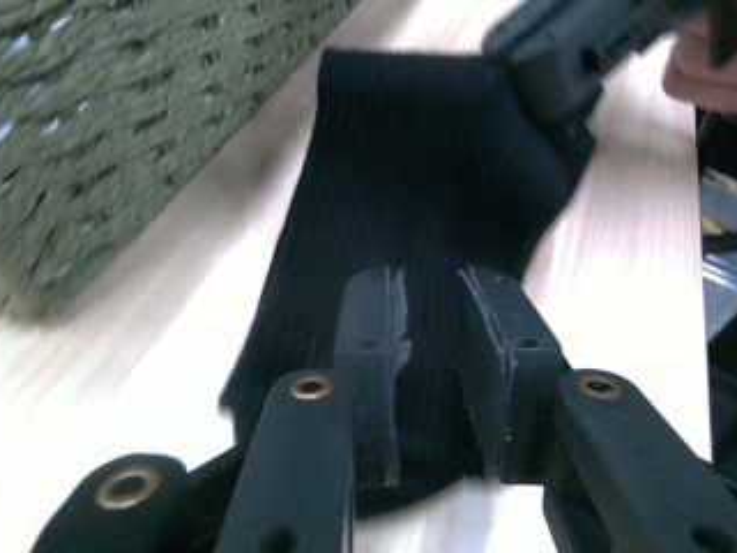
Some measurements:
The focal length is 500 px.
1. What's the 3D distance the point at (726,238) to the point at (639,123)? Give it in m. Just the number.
1.106
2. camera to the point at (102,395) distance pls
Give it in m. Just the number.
0.130
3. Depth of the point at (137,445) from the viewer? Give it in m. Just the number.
0.126
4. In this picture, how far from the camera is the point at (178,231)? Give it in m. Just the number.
0.162
